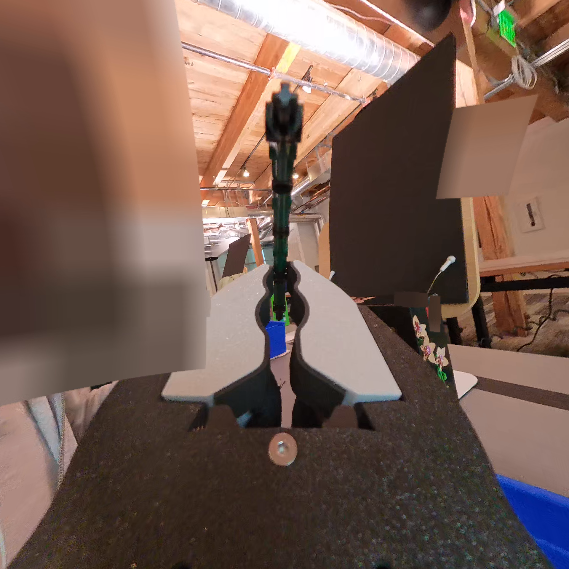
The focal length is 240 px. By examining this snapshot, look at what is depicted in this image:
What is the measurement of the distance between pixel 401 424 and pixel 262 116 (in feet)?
14.244

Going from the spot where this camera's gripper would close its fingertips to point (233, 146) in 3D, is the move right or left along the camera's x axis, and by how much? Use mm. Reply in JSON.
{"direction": "left", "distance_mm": 749}

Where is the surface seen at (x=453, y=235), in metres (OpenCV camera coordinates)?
(0.249, -0.072, 0.351)

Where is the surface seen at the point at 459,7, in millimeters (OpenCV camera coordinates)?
(1486, -2349, 2027)

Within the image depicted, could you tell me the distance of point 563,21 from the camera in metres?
3.059

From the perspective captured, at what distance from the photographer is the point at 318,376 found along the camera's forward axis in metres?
0.068

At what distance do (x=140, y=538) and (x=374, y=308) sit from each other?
31.6 cm

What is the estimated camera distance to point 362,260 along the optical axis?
0.496 metres

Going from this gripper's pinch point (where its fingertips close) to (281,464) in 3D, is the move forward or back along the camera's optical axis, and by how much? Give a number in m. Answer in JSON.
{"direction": "back", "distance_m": 0.094}

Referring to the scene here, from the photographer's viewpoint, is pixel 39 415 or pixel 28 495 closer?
pixel 28 495

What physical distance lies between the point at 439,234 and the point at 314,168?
4436mm

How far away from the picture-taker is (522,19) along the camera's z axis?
264.9 centimetres

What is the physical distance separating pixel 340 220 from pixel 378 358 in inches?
20.79

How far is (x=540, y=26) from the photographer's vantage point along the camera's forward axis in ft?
9.990

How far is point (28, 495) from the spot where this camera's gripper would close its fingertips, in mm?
348

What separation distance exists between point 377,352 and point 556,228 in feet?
24.266

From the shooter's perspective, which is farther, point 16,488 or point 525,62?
point 525,62

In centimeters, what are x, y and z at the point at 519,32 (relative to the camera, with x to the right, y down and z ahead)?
(286.3, -307.3, 290.7)

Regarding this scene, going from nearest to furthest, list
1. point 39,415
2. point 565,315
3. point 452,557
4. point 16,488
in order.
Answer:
point 452,557
point 16,488
point 39,415
point 565,315

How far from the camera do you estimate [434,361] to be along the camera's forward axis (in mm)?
291

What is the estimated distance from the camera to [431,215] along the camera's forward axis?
0.381 metres

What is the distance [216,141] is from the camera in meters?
3.957

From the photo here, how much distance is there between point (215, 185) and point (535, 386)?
508.3cm

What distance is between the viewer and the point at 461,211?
0.344 metres

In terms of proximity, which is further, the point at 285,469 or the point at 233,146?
the point at 233,146

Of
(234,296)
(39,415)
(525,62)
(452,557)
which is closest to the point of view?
(452,557)

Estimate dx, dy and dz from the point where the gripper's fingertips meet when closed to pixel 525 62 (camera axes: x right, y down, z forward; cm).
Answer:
(278.0, -255.6, 261.1)
